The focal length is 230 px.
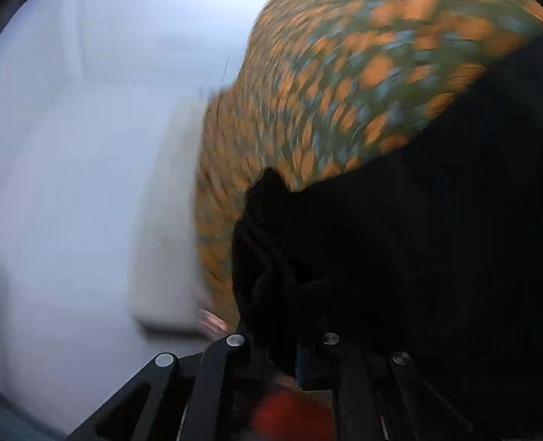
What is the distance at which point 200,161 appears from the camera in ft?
3.788

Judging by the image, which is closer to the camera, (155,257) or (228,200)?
(228,200)

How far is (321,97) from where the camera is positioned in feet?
1.007

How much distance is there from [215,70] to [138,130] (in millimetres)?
1080

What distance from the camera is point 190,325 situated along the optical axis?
41.15 inches

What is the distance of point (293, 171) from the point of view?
391mm

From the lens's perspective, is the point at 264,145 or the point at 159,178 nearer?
the point at 264,145

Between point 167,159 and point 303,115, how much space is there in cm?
117.2

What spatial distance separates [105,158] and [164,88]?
0.775 m

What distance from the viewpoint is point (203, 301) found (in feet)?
3.532

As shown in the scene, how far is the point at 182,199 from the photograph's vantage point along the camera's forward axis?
1222mm

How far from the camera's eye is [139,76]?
1.533 meters

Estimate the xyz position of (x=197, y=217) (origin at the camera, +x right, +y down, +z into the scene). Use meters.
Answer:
(-0.311, -0.017, 0.947)

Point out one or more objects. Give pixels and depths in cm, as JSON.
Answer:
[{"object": "orange-flowered quilt", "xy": [352, 71], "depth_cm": 22.9}]

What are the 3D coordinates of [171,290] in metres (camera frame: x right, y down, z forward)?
(-0.523, 0.354, 1.087)

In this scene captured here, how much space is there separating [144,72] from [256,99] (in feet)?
5.342

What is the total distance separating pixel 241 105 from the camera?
1109mm

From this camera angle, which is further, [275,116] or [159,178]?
[159,178]
